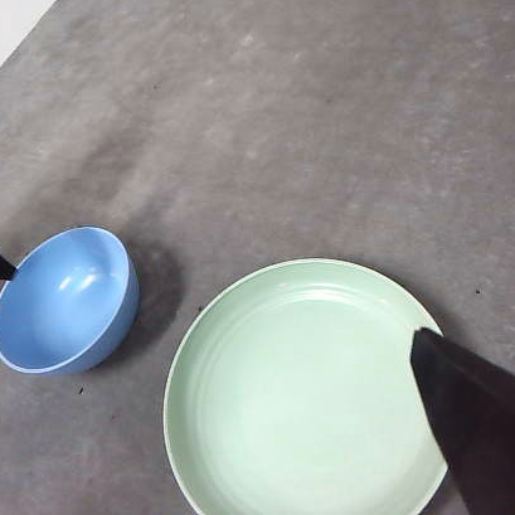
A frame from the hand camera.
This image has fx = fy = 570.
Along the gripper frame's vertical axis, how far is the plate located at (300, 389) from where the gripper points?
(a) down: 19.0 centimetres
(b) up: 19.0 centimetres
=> a
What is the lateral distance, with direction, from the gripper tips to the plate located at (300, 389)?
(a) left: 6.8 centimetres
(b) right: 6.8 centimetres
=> b
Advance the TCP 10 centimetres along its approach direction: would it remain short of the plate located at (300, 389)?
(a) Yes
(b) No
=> a
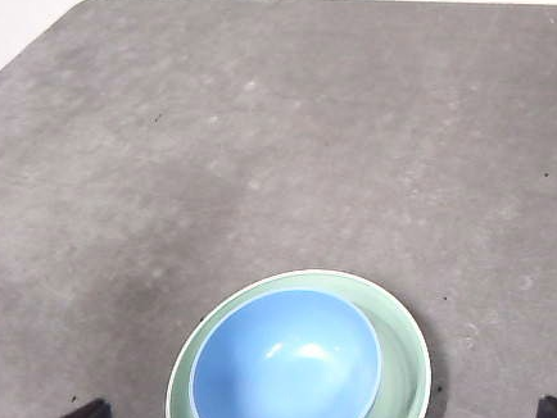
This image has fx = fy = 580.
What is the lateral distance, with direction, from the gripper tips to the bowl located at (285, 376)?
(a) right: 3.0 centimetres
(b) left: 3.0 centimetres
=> b
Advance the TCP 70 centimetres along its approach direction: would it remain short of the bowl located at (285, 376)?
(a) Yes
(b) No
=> b
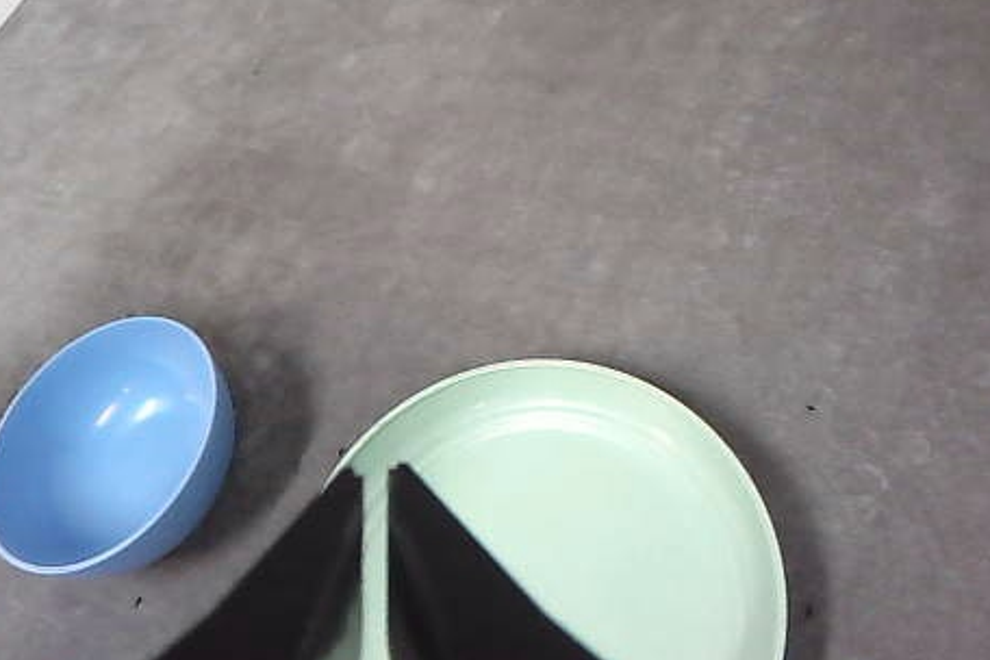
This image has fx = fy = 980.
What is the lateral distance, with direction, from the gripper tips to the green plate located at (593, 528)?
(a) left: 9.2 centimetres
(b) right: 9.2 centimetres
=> b
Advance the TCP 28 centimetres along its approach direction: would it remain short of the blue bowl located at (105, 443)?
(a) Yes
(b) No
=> a
